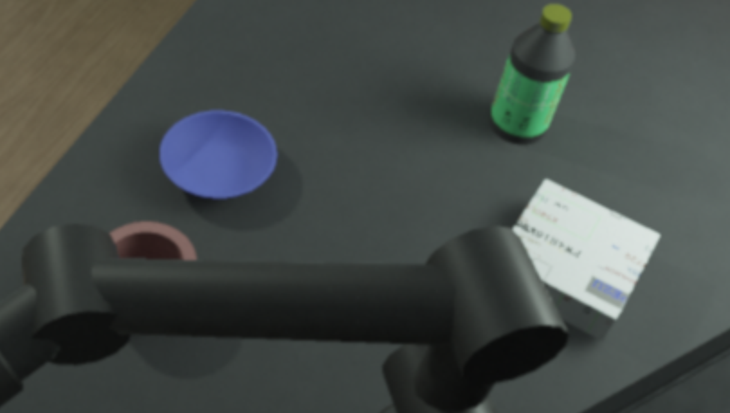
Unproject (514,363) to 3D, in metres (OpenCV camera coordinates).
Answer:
(0.100, 0.105, 0.639)

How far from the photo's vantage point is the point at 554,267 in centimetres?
95.5

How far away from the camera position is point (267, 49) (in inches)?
46.05

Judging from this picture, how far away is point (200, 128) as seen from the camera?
1.050 meters

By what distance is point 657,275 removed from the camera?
3.343 feet

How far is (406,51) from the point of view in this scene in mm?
1197

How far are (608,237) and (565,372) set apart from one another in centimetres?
15.3

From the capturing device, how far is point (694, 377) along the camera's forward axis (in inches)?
17.77

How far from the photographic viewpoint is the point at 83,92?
2.040 metres

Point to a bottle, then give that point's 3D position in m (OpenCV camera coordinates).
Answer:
(534, 78), at (0.181, -0.138, 1.038)

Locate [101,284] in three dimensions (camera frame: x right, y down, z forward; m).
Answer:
(-0.192, 0.056, 0.671)

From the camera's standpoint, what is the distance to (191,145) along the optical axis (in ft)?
3.424
